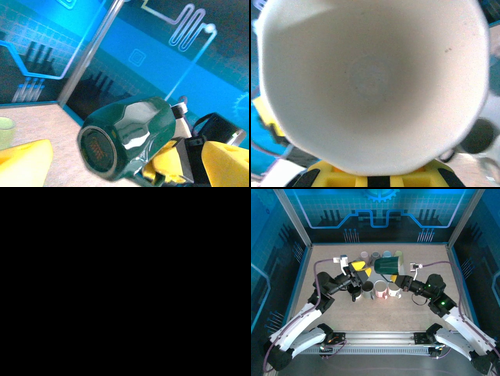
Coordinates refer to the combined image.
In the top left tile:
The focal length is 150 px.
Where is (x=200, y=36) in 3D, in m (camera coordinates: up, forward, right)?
(0.258, 0.677, 0.341)

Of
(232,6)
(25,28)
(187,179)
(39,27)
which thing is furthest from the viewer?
(232,6)

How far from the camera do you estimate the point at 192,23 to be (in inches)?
27.05

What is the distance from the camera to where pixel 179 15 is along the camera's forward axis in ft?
2.32

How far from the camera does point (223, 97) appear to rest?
650 millimetres

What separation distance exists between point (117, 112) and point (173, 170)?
0.380 ft

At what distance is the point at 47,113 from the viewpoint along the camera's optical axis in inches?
29.80

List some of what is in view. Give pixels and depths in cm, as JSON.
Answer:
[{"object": "mug", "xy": [132, 136], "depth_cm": 13.1}]

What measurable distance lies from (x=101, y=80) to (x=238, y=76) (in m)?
0.66

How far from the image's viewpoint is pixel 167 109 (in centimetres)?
18.3

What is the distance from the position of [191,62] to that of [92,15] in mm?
535

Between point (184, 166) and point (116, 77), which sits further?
point (116, 77)

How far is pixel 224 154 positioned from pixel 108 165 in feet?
0.30

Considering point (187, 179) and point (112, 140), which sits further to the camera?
point (187, 179)

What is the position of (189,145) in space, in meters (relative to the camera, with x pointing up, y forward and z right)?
(-0.084, 0.242, 0.105)

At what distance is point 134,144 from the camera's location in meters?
0.13

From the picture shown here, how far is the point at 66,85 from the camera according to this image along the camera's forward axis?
91.0 centimetres

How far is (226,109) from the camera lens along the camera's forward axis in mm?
648
